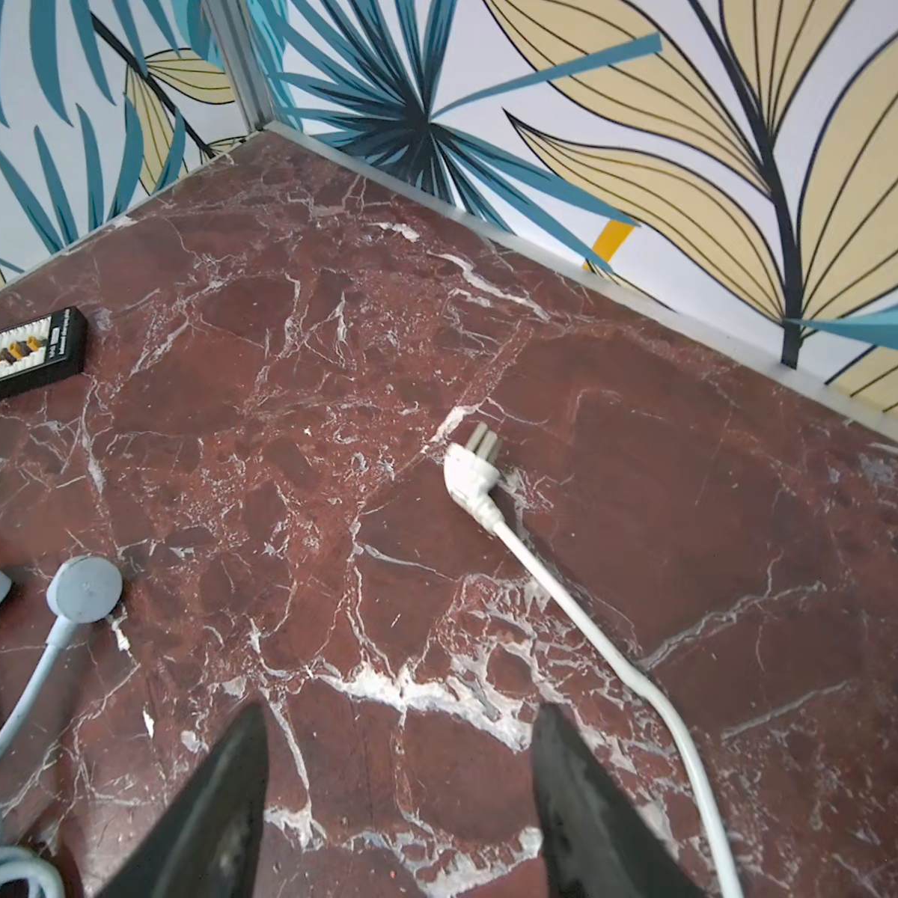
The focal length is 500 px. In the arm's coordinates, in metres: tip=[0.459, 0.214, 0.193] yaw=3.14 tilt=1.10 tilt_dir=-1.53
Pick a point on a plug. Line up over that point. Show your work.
Plug: pixel (470, 475)
Going straight down, the gripper lands at: (433, 797)
Offset right in the image ≈ 0.030 m
Offset up in the image ≈ 0.153 m
Image right, in the arm's axes = (cos(yaw), sin(yaw)) = (cos(3.14), sin(3.14)) = (-1.000, 0.002)
Image up, in the arm's axes = (-sin(yaw), cos(yaw)) = (-0.002, -1.000)
Move = offset right × image right + offset up × image up = 0.030 × (-1.000, 0.002) + 0.153 × (-0.002, -1.000) = (-0.030, -0.153) m
Goal = tip + move = (0.459, 0.214) + (-0.030, -0.153) = (0.429, 0.061) m
Length of the move = √((-0.030)² + (-0.153)²) = 0.156 m
Already lined up (within 0.02 m)? 0.156 ≥ 0.02, so no
